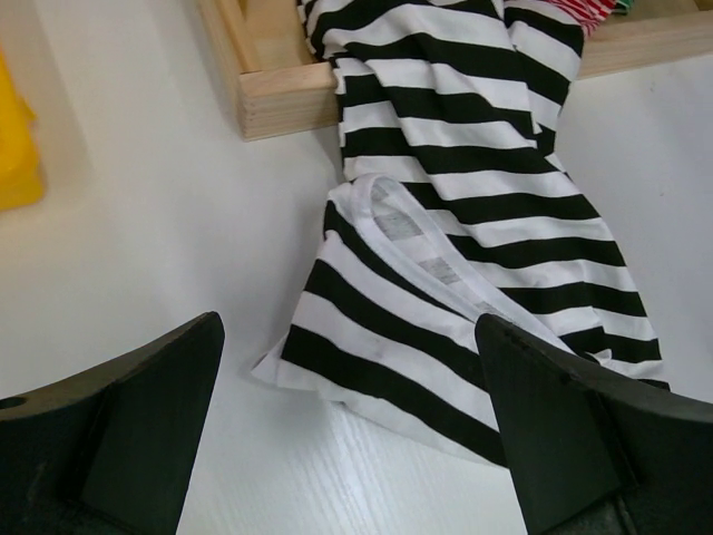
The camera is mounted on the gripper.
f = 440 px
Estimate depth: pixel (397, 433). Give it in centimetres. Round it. That's 28 cm.
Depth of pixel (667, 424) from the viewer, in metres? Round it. I'd estimate 0.06 m.
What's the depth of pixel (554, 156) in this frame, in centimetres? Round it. Looks like 35 cm.
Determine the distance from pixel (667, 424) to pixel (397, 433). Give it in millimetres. That's roughly 237 mm.
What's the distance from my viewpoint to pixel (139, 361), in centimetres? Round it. It's 10 cm away.
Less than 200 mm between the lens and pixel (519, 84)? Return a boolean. False
